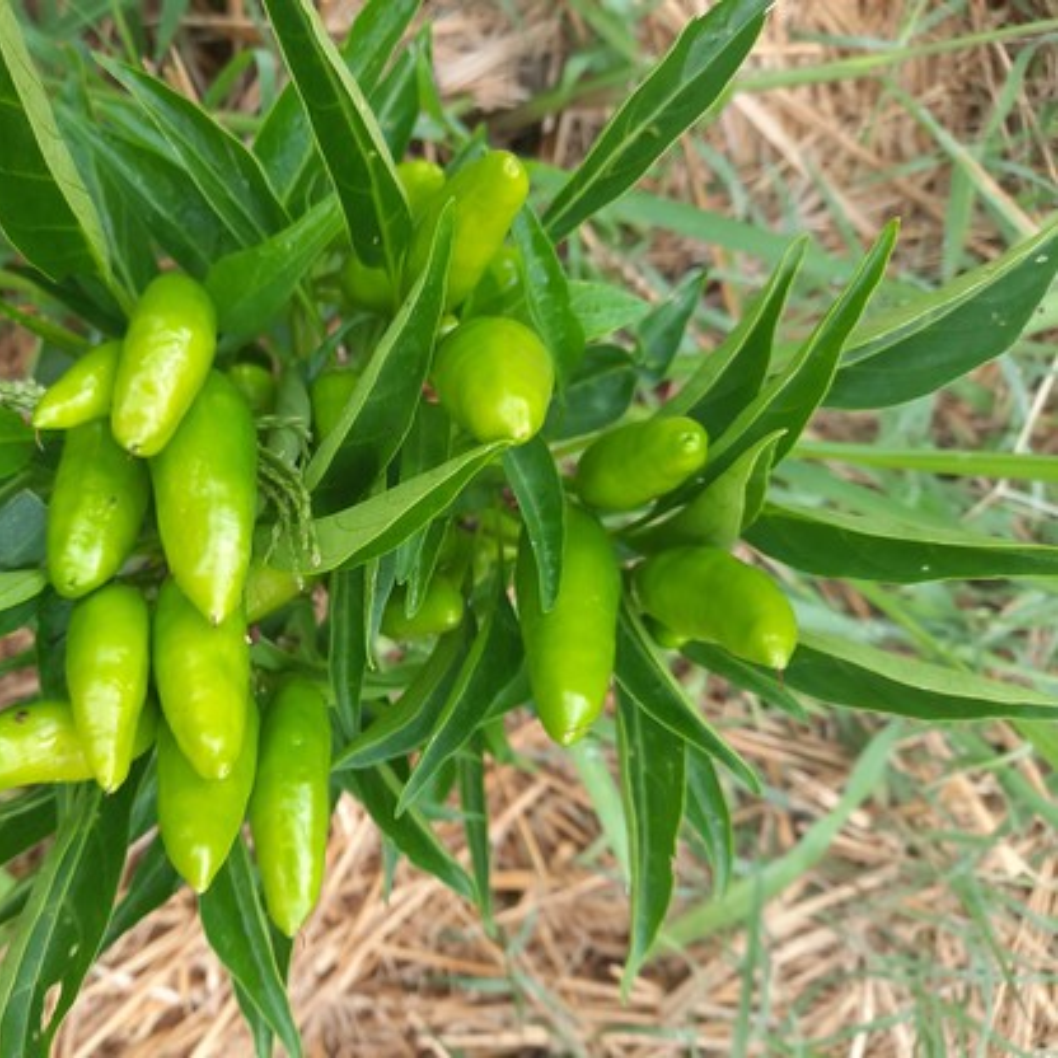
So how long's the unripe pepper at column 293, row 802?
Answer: approximately 4.0 cm
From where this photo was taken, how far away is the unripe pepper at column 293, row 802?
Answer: approximately 30.8 cm
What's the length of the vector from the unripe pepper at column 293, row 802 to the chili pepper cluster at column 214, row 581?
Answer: approximately 4.4 cm
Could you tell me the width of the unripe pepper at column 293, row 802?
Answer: approximately 1.2 cm
